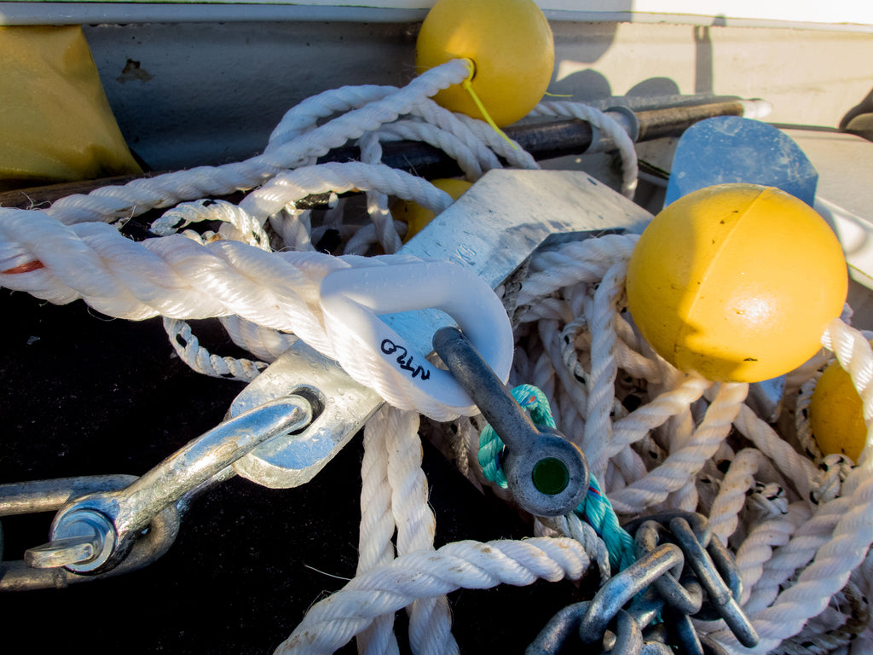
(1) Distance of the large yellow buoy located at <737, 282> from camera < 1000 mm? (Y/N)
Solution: Y.
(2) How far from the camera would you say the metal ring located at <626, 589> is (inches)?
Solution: Estimated at 16.8 in.
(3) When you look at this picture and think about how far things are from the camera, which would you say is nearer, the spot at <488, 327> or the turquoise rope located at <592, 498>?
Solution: The spot at <488, 327> sits closer.
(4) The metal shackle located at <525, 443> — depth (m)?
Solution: Depth: 0.376 m.
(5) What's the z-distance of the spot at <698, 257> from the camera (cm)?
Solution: That's 54.3 cm.
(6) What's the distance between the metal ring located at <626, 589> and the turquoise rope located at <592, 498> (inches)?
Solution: ~3.1 in
